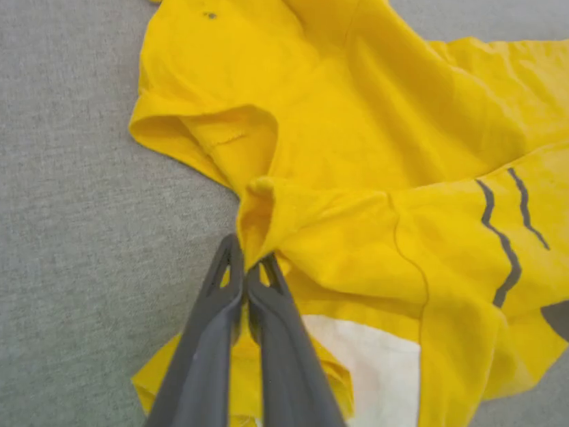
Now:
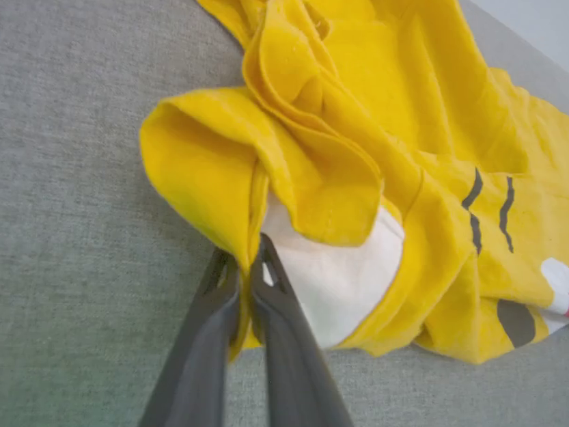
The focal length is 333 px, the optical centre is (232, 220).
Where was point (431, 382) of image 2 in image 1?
[495, 412]
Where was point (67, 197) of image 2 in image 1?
[106, 403]
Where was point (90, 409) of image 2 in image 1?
out of view
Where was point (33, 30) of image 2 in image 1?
[18, 259]
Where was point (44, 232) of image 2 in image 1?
out of view
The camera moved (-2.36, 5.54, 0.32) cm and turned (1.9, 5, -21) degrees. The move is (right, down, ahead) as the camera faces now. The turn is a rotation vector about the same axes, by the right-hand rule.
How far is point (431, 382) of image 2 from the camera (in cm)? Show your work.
In image 1: (495, 412)
Lens distortion: too large to triangulate
Depth by eye ≈ 15.1 cm
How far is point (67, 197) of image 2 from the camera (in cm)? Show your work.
In image 1: (106, 403)
Lens distortion: small
Without the rotation = (106, 403) rotated by (-1.9, -5, 21) degrees = (5, 359)
Parallax in y = 359 - 197 = 162 px
Pixels from centre = 359 - 220 = 139 px
Depth = (focal length × move down - pixels from centre × move ahead) / parallax = (333 × 5.54 - 139 × 0.32) / 162 = (1844.82 - 44.48) / 162 = 1800.34 / 162 = 11.1 cm
